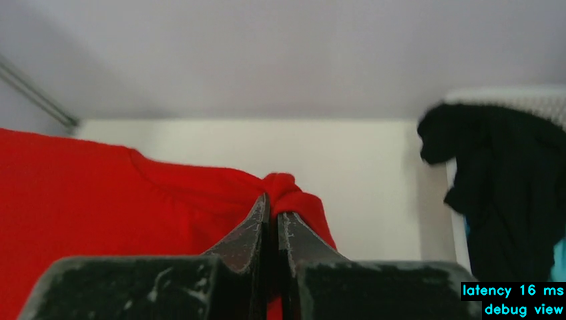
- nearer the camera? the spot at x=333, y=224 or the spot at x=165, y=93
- It looks like the spot at x=333, y=224 is nearer.
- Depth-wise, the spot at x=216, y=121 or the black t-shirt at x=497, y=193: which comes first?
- Closer: the black t-shirt at x=497, y=193
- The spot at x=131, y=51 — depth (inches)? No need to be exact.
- 23 in, roughly.
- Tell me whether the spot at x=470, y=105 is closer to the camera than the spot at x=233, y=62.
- Yes
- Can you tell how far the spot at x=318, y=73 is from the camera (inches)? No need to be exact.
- The camera is 22 in from the spot at x=318, y=73.
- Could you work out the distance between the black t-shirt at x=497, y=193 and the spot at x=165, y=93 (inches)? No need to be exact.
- Close to 26 in.
